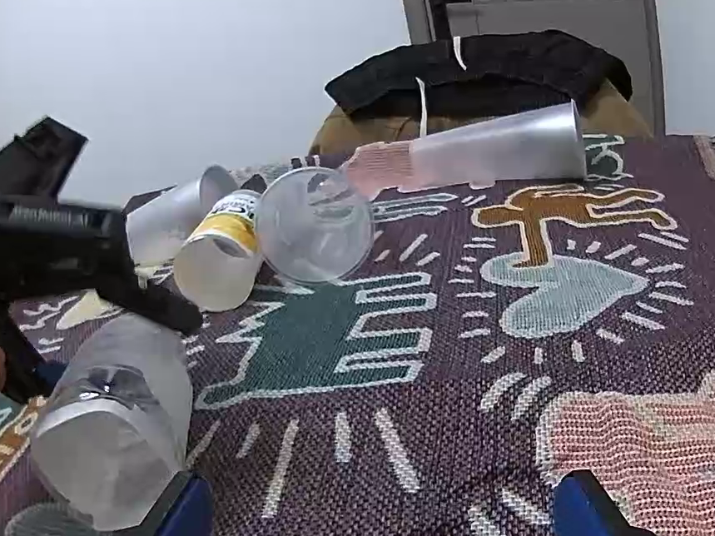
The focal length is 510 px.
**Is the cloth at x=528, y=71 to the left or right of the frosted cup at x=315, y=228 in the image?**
Right

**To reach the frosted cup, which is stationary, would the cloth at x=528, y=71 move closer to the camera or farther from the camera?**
Closer

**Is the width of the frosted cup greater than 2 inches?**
Yes

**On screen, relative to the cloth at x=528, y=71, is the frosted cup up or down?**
Down

